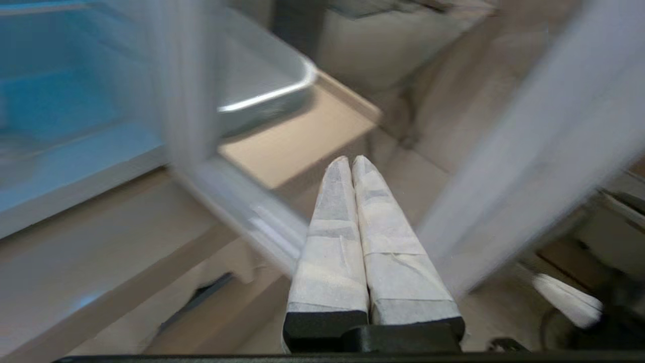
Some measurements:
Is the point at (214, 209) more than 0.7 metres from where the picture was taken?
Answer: no
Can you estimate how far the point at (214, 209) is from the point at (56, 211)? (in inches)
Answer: 7.2 inches
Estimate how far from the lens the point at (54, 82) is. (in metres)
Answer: 0.506 metres
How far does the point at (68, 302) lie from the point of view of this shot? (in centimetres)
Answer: 36.1 centimetres
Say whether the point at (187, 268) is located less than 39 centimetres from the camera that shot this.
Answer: no
